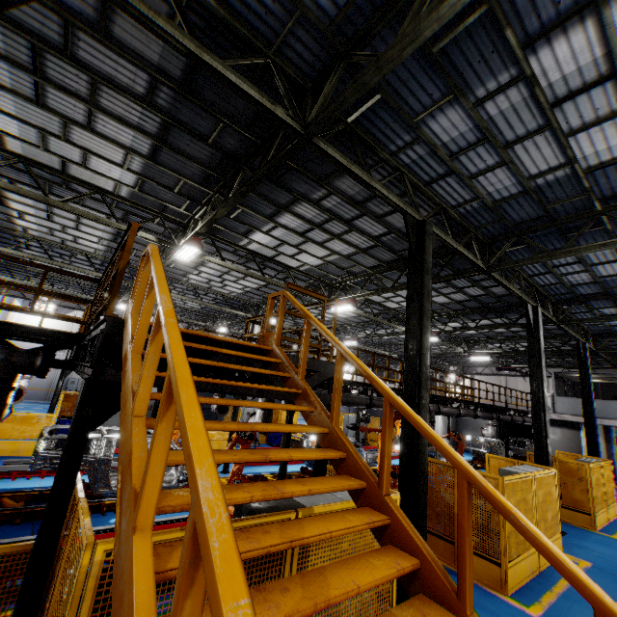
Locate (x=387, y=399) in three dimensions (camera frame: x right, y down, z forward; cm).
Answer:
(79, 92, 310)

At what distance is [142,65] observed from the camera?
582cm

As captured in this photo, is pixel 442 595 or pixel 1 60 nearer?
pixel 442 595

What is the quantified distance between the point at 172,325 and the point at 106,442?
25.8ft

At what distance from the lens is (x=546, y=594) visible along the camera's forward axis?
21.9 ft

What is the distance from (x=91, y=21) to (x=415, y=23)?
5.39m

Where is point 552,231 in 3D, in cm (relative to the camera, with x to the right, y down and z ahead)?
(748, -235, 945)

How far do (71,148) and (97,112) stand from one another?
222 centimetres

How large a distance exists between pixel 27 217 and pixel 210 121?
11376 millimetres

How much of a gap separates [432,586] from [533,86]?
7.27 m

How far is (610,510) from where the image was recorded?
1300 centimetres

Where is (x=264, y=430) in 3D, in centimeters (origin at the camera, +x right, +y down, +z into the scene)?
(-44, 122, 308)

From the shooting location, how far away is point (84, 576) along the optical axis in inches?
93.9

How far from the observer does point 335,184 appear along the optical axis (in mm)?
8562

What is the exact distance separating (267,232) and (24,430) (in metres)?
11.8

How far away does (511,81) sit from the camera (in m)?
5.31

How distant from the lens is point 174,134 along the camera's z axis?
7.50 meters

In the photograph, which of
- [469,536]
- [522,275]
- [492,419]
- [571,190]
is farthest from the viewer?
[492,419]

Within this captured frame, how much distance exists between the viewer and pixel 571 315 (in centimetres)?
1628

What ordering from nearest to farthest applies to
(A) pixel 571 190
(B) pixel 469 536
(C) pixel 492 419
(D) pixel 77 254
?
(B) pixel 469 536 < (A) pixel 571 190 < (D) pixel 77 254 < (C) pixel 492 419

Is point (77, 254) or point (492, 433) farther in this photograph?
point (492, 433)

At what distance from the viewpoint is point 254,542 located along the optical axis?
2029 mm

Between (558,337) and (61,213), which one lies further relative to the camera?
(558,337)
